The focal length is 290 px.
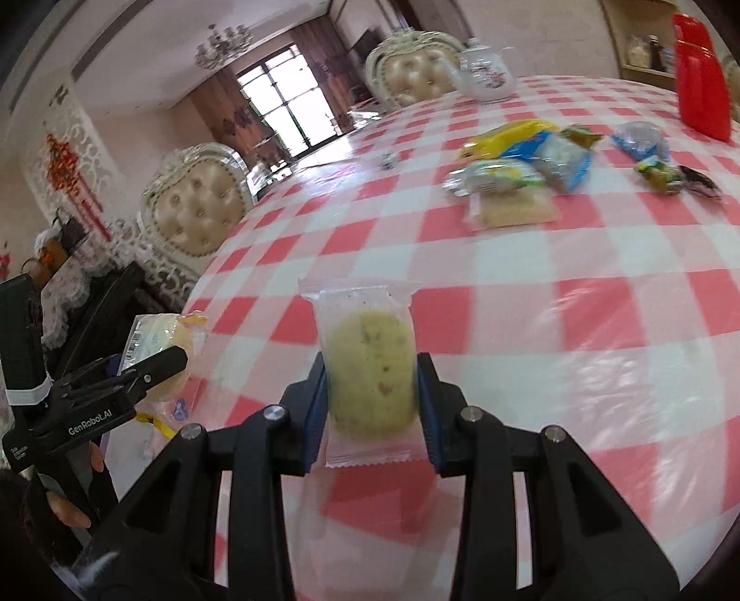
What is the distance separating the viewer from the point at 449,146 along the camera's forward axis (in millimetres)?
386

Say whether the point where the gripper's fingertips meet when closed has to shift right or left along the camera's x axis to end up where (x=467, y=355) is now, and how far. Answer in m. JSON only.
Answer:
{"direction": "right", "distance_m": 0.052}

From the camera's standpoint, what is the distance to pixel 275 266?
1.076ft

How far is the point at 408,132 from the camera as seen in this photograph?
0.528 metres

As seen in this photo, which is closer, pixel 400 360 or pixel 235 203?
pixel 400 360

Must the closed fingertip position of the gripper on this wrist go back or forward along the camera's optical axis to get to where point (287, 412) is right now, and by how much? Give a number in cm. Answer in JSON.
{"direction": "back", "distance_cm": 5.3}

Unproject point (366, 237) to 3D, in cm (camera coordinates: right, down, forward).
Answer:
(-0.9, -5.1, 28.6)

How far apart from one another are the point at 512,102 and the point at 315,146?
479.8 centimetres

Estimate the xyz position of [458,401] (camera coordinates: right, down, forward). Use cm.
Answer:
(2.7, 3.7, 8.4)

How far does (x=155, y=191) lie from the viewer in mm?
898

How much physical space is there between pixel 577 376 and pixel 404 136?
53.4cm

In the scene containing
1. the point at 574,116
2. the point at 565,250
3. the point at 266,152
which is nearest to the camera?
the point at 565,250

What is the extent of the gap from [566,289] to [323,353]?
0.149 metres

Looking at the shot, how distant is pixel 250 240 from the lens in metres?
0.438

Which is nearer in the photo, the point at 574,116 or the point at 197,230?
the point at 574,116

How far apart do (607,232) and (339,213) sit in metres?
0.302

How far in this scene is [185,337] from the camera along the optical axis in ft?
0.568

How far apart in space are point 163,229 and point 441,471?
1290mm

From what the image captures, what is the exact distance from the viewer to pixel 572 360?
0.121 meters

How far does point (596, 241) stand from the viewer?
6.36 inches

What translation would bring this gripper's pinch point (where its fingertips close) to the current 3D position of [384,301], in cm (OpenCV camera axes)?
(0.3, -3.1, -1.1)

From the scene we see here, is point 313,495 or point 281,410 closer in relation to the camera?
point 281,410

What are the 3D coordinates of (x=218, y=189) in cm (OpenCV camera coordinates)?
(-66.3, -41.9, 102.9)

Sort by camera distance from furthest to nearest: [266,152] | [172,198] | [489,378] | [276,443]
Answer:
[266,152] → [172,198] → [489,378] → [276,443]

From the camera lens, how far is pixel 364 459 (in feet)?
0.343

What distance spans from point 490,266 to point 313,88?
5.222 meters

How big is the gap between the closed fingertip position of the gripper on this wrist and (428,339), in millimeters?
54
